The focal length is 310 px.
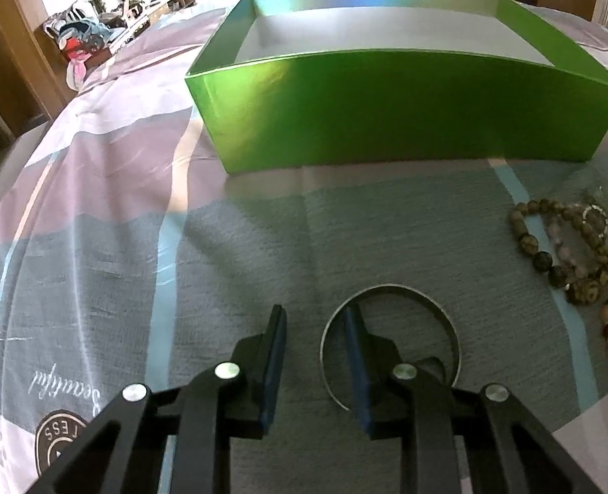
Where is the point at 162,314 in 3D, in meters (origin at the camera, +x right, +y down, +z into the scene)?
(-0.072, 0.035, 0.142)

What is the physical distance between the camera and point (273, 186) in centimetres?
17.5

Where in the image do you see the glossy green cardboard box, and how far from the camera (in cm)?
(403,108), 14.0 cm

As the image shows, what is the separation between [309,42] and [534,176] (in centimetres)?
25.3

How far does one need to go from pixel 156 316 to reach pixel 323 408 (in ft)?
0.303

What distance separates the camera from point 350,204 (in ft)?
0.531

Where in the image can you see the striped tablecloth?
[114,198]

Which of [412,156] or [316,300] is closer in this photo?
[316,300]

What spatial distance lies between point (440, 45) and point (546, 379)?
1.027 feet

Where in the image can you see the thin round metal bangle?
(459,342)

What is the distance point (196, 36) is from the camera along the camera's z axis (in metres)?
0.352

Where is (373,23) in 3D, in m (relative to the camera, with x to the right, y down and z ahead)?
(0.071, -0.233, 0.253)

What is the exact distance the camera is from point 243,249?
156mm

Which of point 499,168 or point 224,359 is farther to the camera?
point 499,168

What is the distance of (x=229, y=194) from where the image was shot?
176 mm

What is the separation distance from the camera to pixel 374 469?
96 millimetres

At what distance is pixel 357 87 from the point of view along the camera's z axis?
0.130m

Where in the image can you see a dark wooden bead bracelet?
[557, 243]

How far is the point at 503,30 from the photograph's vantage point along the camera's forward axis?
214 mm

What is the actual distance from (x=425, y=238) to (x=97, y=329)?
18.2cm

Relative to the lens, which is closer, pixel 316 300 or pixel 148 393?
pixel 148 393
